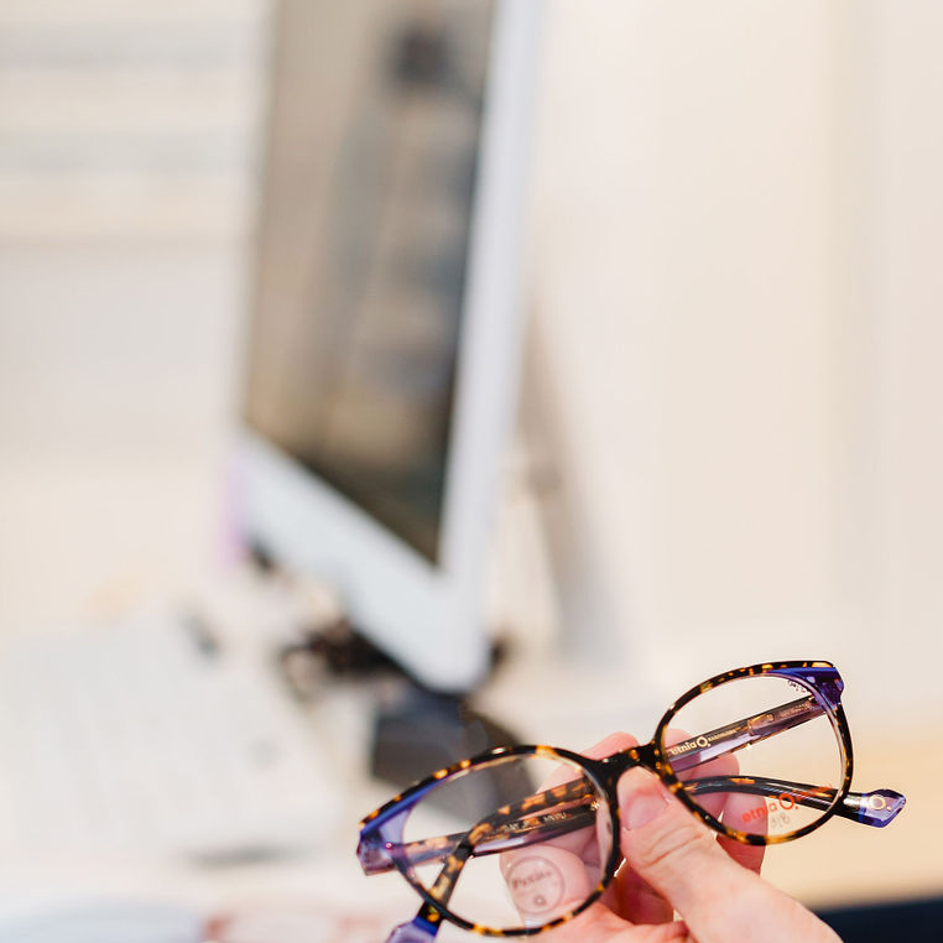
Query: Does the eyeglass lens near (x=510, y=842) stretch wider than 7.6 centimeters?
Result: nope
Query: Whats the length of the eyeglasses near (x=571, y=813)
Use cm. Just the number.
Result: 13.7
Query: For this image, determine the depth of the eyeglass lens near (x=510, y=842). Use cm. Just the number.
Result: 56.5
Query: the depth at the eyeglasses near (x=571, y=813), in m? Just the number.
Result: 0.565
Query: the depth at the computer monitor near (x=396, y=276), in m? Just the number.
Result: 0.933
